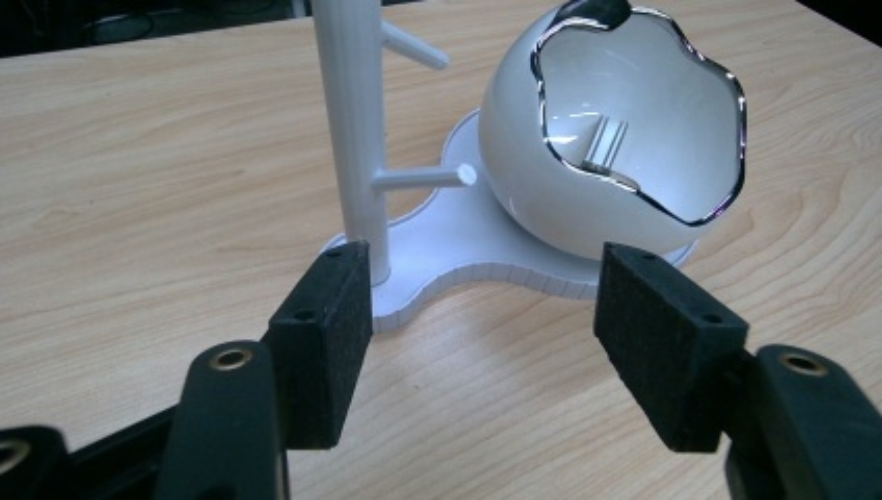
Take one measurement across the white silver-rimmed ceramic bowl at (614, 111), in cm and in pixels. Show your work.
Actual size: about 12.1 cm
Edge pixels: (511, 45), (711, 226)
Size in the image = sqrt((711 - 511)^2 + (226 - 45)^2) = 270 px
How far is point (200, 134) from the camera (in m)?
0.303
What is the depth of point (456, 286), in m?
0.249
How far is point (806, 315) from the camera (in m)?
0.257
